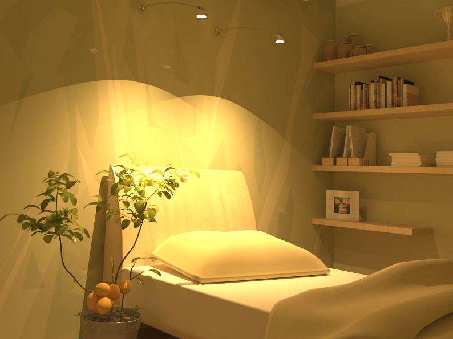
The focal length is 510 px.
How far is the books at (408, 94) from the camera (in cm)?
351.9
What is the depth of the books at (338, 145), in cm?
388.6
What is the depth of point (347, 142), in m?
3.764
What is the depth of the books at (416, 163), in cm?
343.2
